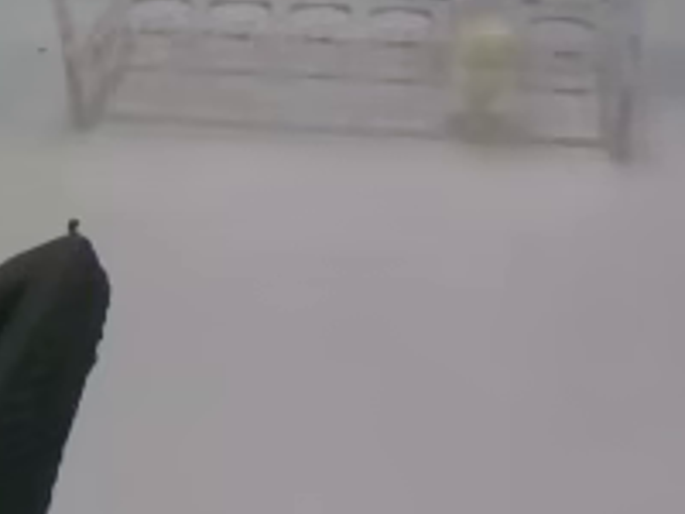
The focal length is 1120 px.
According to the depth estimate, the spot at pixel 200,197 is 447 mm from the camera.
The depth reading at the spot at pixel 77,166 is 466 mm.
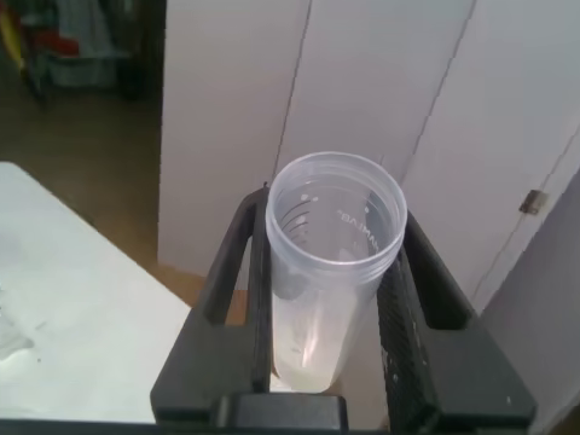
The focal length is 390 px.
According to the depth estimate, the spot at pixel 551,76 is 621 mm from the camera.
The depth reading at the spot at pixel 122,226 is 1889 mm.
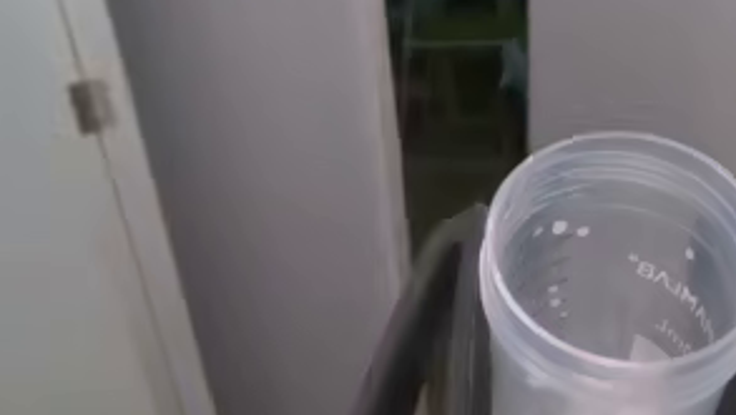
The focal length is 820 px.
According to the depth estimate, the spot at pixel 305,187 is 994 mm from the camera.
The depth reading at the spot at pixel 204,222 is 1087 mm.
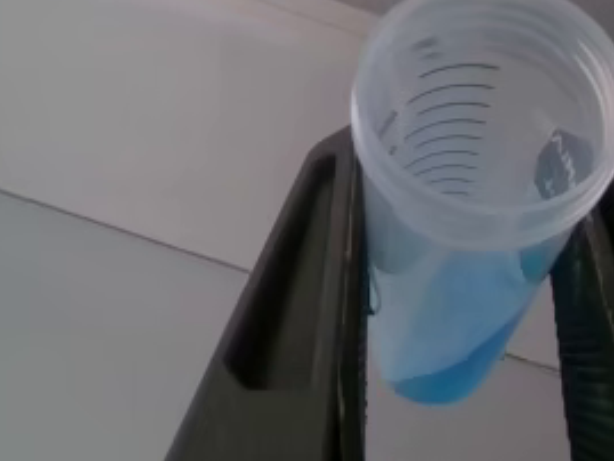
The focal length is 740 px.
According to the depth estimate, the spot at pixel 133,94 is 907 mm from the camera.
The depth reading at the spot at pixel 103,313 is 1072 mm.
